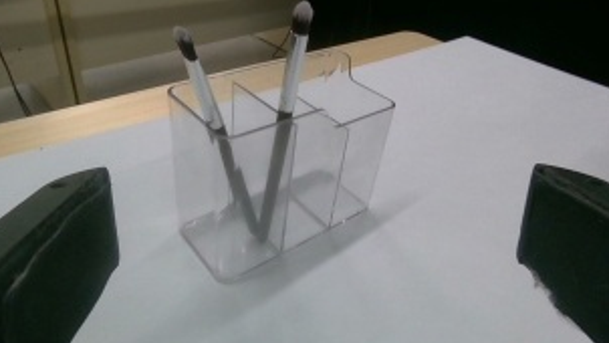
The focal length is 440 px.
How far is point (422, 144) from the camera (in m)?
0.400
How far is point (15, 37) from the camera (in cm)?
124.2
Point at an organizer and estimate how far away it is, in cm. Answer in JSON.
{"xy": [247, 222], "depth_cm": 23.6}
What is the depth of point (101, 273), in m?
0.084
